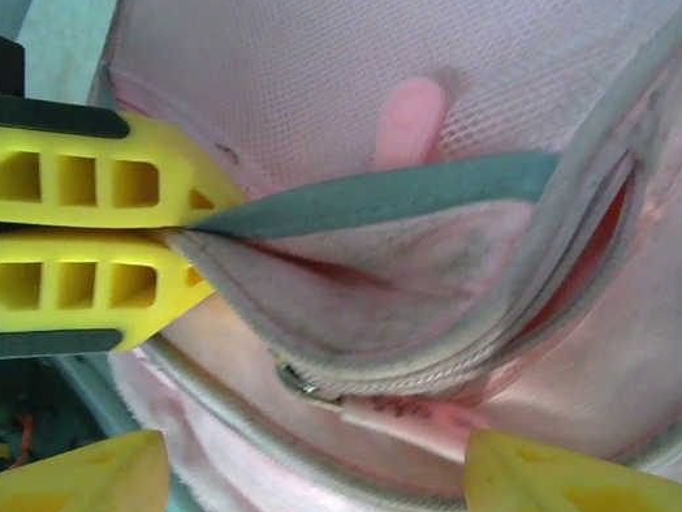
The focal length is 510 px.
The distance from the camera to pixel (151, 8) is 20.2 centimeters.
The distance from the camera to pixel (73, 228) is 11.6 centimeters.
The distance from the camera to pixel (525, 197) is 9.0 centimeters.
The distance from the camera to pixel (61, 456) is 7.6 centimeters.
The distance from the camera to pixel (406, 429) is 11.0 centimeters.
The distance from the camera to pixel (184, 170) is 11.5 centimeters.
